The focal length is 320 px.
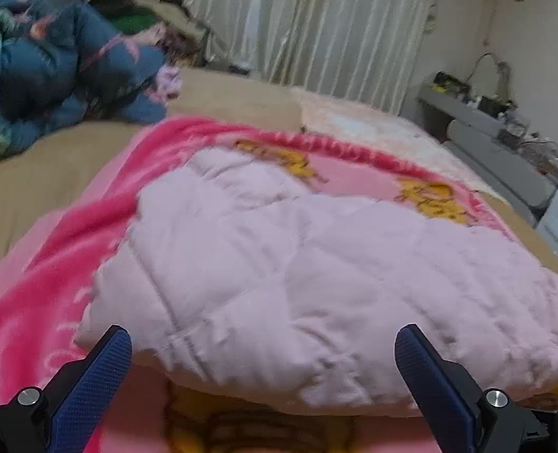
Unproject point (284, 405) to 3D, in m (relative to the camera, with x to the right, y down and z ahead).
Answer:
(0.005, 0.119, 0.194)

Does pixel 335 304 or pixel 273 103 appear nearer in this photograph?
pixel 335 304

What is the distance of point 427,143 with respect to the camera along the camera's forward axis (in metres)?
1.332

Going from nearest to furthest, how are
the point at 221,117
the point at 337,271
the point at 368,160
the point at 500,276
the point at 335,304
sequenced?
the point at 335,304
the point at 337,271
the point at 500,276
the point at 368,160
the point at 221,117

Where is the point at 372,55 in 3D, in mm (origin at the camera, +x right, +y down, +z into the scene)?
(855, -1536, 2547)

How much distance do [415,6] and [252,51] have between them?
1.552 m

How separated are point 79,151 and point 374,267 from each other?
2.010 feet

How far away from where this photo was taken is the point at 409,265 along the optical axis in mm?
273

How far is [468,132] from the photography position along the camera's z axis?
2036mm

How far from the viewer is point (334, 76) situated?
8.748ft

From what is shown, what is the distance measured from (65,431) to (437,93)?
3.100 metres

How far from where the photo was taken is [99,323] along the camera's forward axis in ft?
0.535

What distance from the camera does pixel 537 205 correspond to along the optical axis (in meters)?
1.370

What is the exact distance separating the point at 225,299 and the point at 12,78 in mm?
706

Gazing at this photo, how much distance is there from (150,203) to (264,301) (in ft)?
0.359

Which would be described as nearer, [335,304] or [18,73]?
[335,304]

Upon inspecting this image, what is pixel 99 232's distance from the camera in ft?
1.192

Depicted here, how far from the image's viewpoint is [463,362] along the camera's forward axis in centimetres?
22.0

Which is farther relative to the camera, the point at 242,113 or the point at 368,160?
the point at 242,113

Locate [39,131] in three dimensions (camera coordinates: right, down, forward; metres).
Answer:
(-0.556, -0.232, 0.587)

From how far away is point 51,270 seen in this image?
284 mm

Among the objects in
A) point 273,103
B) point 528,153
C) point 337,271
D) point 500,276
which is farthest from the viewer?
point 528,153

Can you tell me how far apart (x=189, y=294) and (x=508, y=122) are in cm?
265.6
